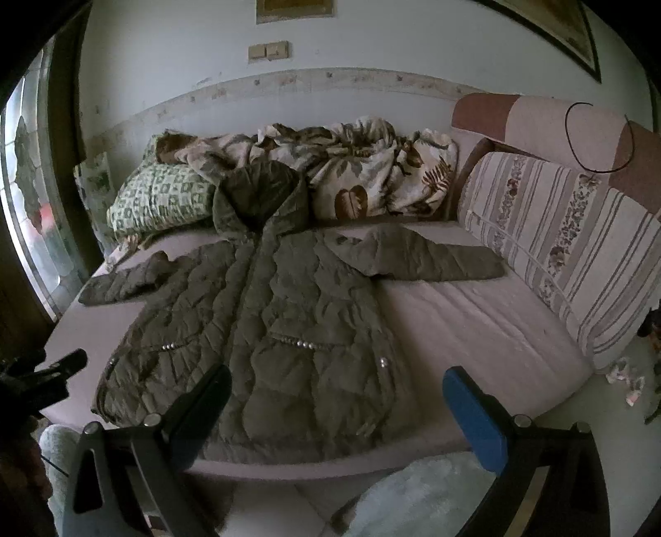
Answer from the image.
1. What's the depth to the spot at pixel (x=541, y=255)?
about 45.9 cm
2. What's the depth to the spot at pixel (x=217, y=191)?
about 64.5 cm
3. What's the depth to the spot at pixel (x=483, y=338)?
about 41.2 cm
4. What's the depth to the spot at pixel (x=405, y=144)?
about 82.4 cm
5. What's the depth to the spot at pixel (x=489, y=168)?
about 65.5 cm
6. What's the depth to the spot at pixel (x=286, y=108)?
about 82.3 cm
